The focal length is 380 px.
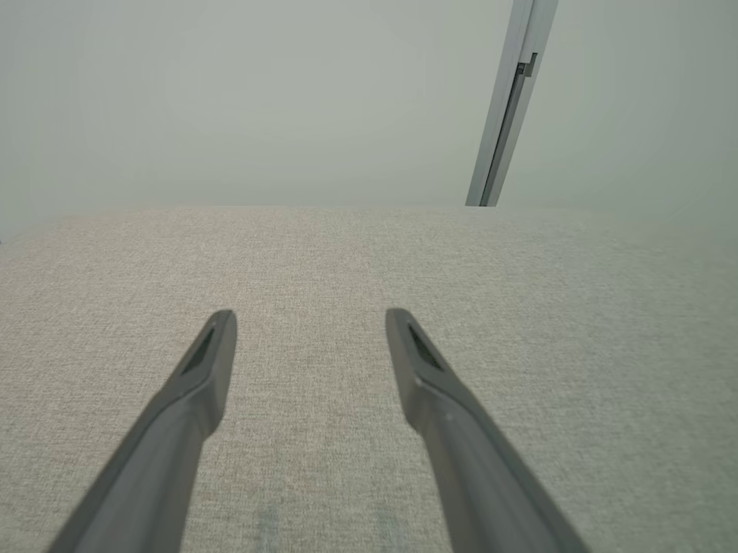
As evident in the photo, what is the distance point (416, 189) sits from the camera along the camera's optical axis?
0.731 metres

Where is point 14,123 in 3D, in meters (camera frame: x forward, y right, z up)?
(0.567, -0.604, 0.267)

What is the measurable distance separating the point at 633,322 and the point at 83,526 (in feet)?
1.020

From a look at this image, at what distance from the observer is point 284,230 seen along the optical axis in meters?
0.364

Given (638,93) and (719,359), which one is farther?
(638,93)

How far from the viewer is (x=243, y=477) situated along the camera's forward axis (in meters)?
0.159

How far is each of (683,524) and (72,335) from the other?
13.29 inches

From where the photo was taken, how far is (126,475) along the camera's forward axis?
54mm

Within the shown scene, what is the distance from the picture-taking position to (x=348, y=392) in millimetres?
200

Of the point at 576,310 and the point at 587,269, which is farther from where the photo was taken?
the point at 587,269

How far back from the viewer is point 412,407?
0.271 ft

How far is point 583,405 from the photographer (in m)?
0.208

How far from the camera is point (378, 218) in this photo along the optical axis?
0.405 m

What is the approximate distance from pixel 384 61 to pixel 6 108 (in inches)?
24.94

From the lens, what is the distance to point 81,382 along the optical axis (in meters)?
0.189

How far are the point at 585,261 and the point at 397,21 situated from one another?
461 millimetres

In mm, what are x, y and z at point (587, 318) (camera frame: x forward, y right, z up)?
(269, 146, -29)

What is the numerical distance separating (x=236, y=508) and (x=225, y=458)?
2.3 cm

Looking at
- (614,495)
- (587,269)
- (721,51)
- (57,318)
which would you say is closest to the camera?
(614,495)

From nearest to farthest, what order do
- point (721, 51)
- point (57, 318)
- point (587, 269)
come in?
point (57, 318) < point (587, 269) < point (721, 51)

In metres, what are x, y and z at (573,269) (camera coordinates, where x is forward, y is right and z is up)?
(0.322, 0.163, 0.005)

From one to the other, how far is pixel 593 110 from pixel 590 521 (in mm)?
716

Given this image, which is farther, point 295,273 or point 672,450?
point 295,273
